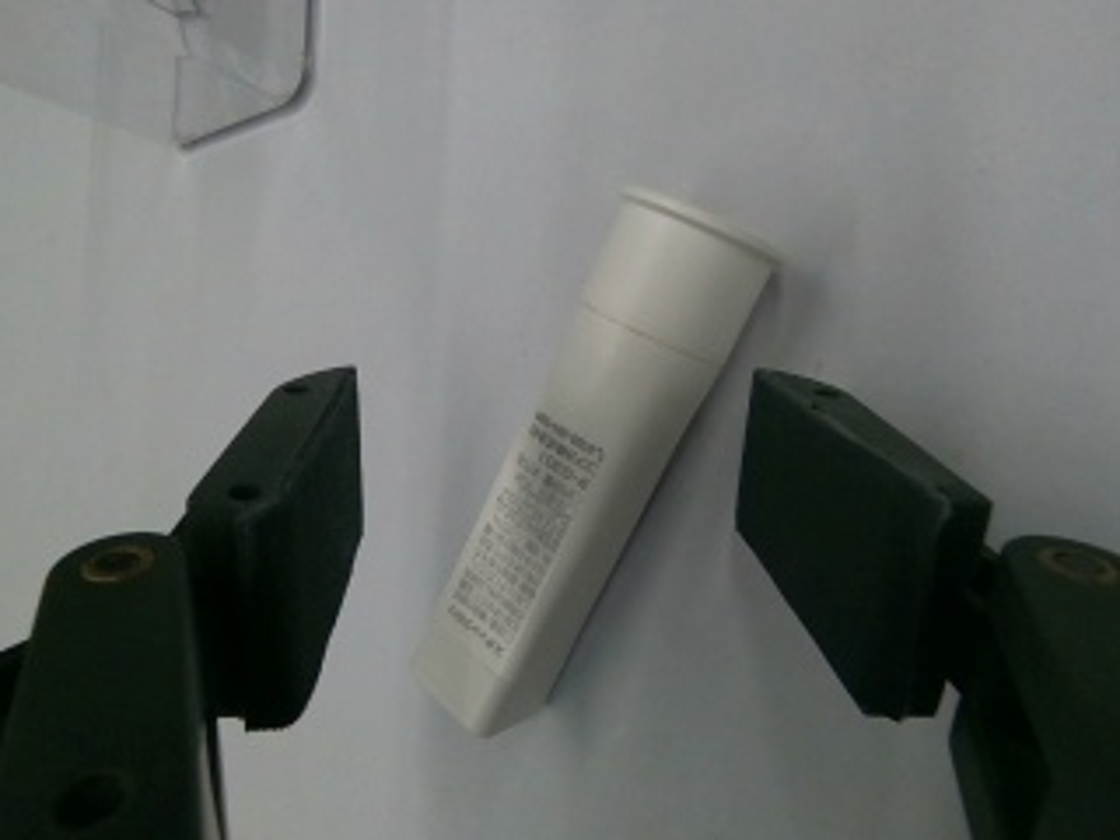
To move the box at column 138, row 71 to the centre of the picture, should it be slid right or left? right
If the box at column 138, row 71 were nudged toward the picture's centre line, which way would it travel, left or right? right
